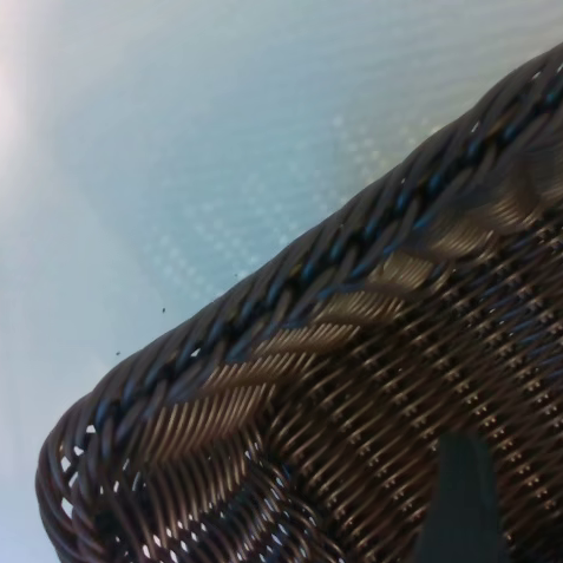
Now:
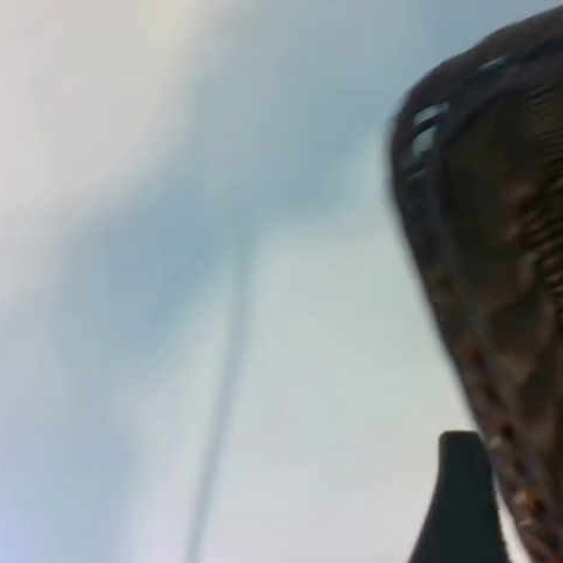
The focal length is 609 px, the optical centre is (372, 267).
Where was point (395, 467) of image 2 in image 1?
out of view
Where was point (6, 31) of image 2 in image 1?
out of view
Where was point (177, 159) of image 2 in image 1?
out of view
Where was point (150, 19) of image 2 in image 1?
out of view
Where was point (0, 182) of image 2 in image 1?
out of view
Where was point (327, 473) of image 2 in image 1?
out of view
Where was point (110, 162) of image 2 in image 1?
out of view
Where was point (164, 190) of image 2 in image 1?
out of view
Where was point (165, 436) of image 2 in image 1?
out of view
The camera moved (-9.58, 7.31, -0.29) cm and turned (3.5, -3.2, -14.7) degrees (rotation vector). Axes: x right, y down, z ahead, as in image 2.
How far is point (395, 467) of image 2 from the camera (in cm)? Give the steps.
Same point in image 1: out of view, so can't triangulate
Estimated depth ≈ 29.8 cm
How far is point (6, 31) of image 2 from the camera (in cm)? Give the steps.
Same point in image 1: out of view, so can't triangulate
Estimated depth ≈ 31.5 cm
